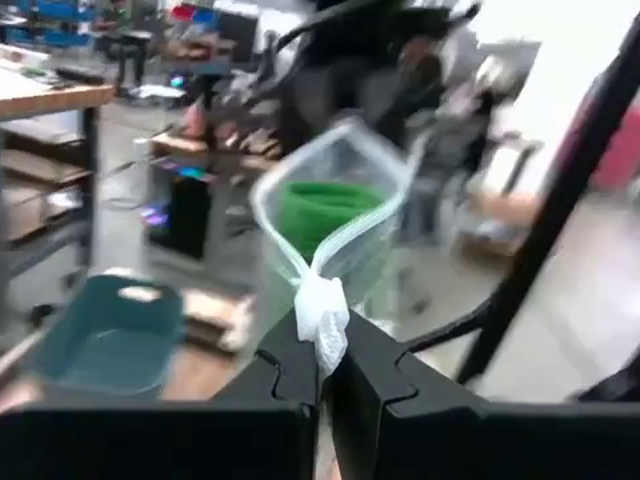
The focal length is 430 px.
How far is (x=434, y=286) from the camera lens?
11.143 feet

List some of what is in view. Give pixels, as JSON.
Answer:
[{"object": "roll", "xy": [322, 215]}]

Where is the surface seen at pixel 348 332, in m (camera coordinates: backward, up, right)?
(-0.084, -0.018, 0.005)

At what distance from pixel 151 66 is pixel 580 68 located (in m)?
4.689

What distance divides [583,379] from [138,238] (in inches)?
115.93

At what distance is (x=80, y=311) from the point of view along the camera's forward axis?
0.707 m

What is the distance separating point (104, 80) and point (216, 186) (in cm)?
80.4

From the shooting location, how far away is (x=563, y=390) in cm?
258.0

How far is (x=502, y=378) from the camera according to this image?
8.307 feet

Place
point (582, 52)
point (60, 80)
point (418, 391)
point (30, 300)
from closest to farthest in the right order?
point (418, 391)
point (60, 80)
point (30, 300)
point (582, 52)

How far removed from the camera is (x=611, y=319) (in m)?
3.696

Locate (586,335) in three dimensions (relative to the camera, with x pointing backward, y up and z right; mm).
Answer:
(-3328, -702, 1943)

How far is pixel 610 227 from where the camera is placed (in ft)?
18.722

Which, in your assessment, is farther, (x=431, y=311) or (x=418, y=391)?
(x=431, y=311)

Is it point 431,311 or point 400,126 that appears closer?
point 400,126

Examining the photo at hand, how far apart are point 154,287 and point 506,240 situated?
3778 millimetres

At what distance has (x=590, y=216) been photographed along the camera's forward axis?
19.365 ft

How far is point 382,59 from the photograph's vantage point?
0.285 m
